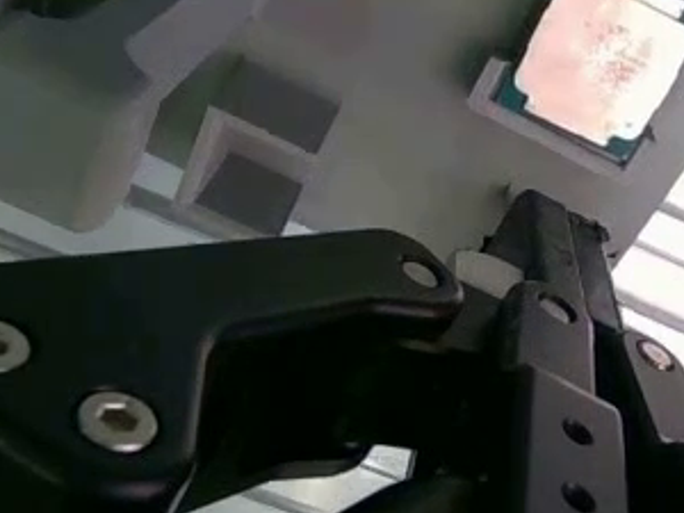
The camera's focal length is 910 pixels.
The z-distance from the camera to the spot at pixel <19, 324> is 0.08 m.
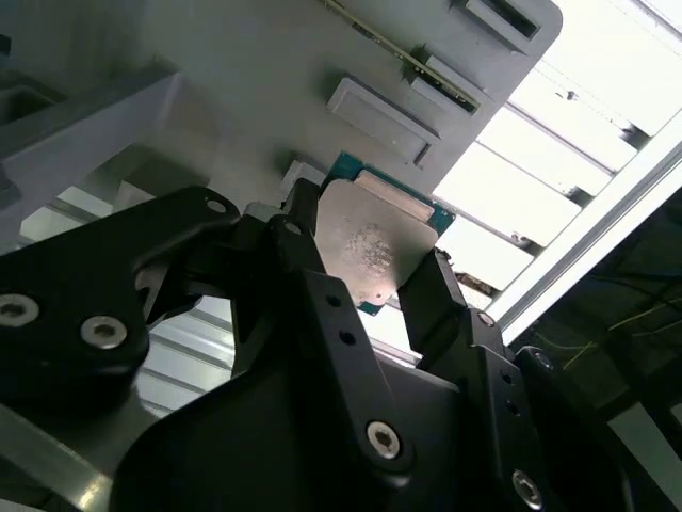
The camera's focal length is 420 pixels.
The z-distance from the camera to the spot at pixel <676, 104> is 0.21 m.
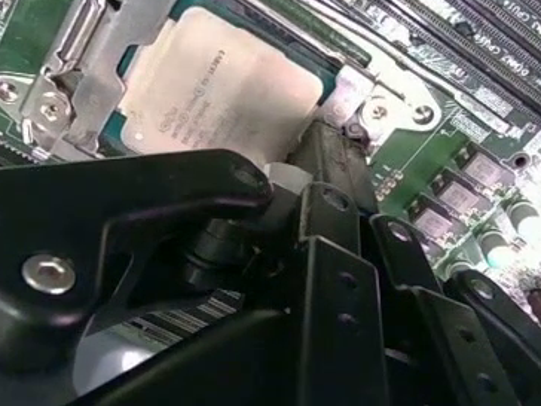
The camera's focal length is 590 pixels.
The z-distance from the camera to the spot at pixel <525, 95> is 0.15 m.
